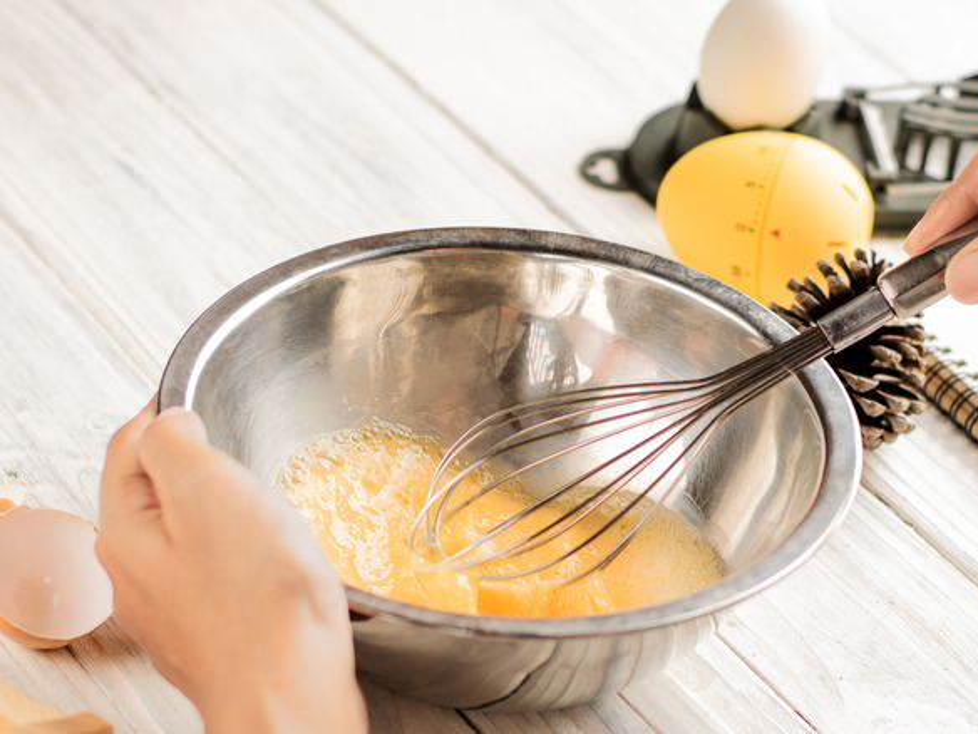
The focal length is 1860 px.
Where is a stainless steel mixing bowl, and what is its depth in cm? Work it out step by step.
Position in the image: (491, 359)
Edges: (195, 324), (838, 520)
Apparent span = sqrt((838 - 195)**2 + (520 - 324)**2) = 672 px
True span ~ 19.2 cm
Distance = focal length * true span / apparent span = 1860 * 19.2 / 672 = 53.1 cm
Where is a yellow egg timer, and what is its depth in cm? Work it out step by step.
Position in the image: (762, 210)
Edges: (658, 215), (873, 203)
Apparent span = sqrt((873 - 658)**2 + (215 - 203)**2) = 215 px
True span ~ 7.4 cm
Distance = focal length * true span / apparent span = 1860 * 7.4 / 215 = 64.0 cm
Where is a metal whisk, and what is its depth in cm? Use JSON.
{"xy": [664, 421], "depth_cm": 54.9}
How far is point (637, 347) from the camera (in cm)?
55.4
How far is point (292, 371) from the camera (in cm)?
52.6
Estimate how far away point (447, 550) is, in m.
0.52
